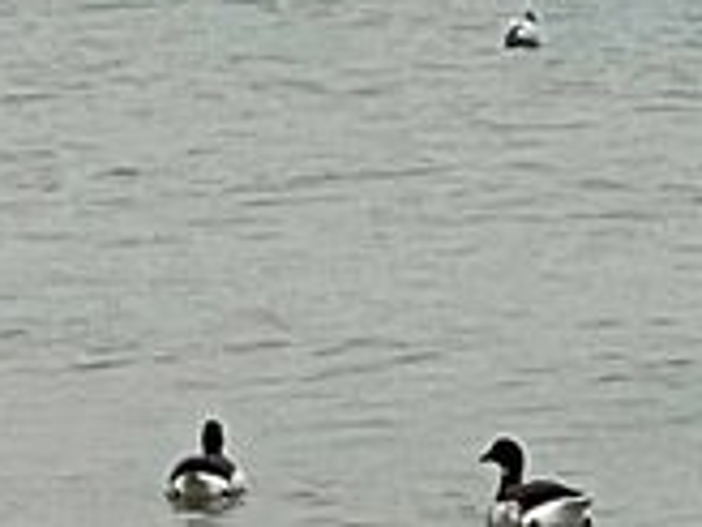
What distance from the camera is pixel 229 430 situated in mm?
30840

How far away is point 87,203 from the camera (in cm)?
4074

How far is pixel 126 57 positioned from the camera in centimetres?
5171

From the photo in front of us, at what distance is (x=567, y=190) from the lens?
4134 centimetres

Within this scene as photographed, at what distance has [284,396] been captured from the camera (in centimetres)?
3207

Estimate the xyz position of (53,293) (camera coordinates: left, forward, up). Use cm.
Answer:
(178, 3606, -18)

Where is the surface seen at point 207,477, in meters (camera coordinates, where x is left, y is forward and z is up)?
(0.68, 28.63, -1.02)

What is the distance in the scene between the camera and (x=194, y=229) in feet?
129

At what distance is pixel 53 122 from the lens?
152ft

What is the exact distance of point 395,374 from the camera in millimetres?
32765

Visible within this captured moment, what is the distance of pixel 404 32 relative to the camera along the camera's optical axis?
54.3 metres

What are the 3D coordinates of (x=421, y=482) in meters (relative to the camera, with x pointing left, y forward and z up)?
(-0.34, 29.30, -1.06)
